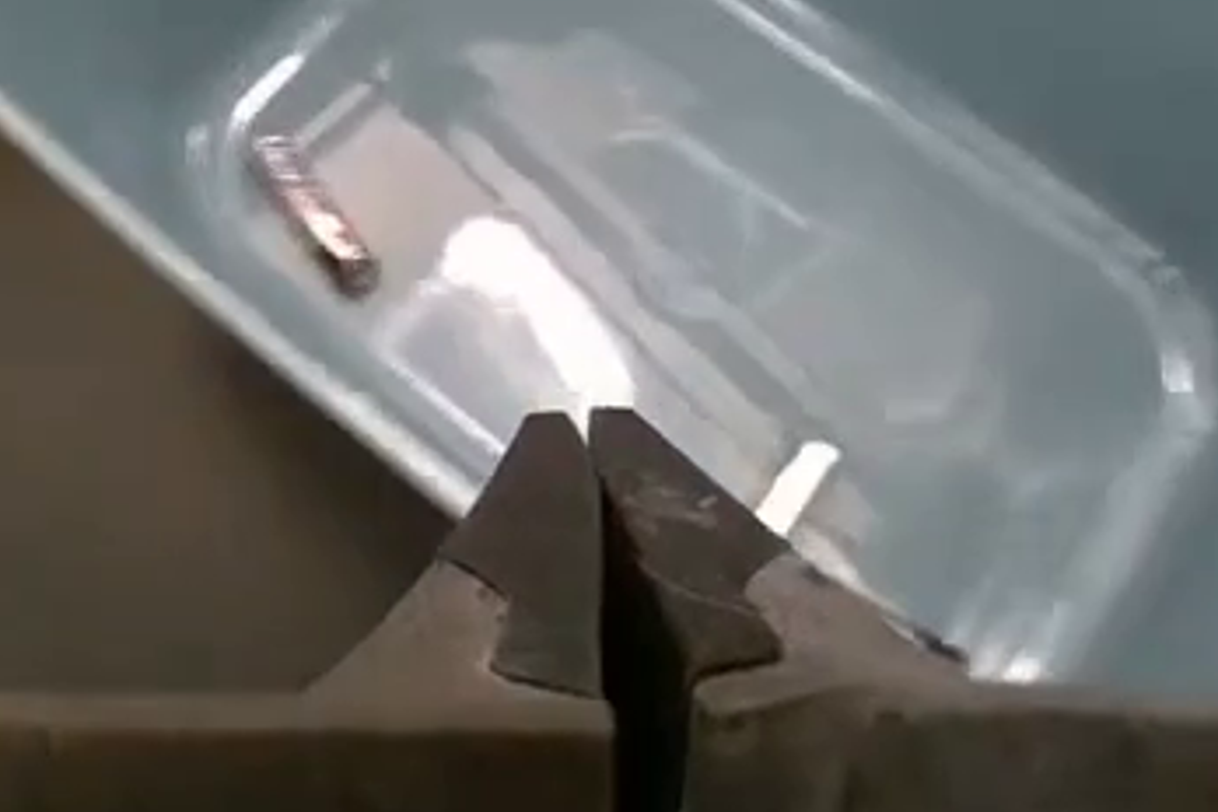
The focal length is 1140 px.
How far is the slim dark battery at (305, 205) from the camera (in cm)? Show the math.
Real size ≈ 4.8 cm
Opposite edges: (258, 138), (366, 290)
Size in pixels = √((366 − 258)² + (290 − 138)²) = 186 px
Depth = focal length × real size / size in pixels = 1140 × 4.8 / 186 = 29.4 cm
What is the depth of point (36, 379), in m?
0.268
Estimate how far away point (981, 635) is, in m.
0.253
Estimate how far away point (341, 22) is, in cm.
30.1
